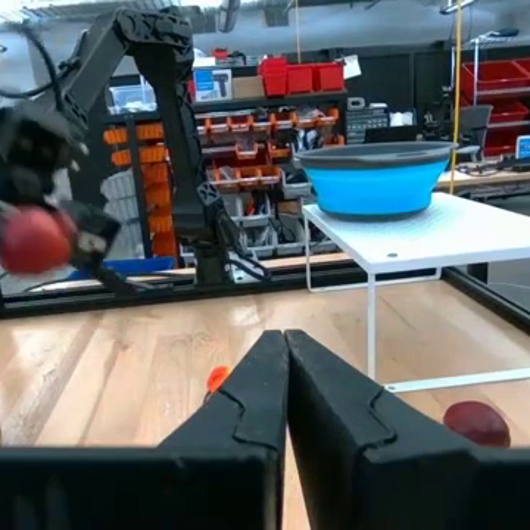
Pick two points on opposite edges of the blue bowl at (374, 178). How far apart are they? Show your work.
Actual size ≈ 14.5 cm
Edge pixels: (313, 185), (439, 175)
Size in the image = √((439 − 313)² + (185 − 175)²) = 126 px
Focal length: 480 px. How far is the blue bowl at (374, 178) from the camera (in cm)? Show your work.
Depth = focal length × actual size / size in the image = 480 × 14.5 / 126 = 55.2 cm
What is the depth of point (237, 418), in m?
0.065
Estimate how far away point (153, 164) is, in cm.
262.5
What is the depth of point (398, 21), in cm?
450.5
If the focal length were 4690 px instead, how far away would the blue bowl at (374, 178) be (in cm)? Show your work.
Depth = focal length × actual size / size in the image = 4690 × 14.5 / 126 = 539.7 cm
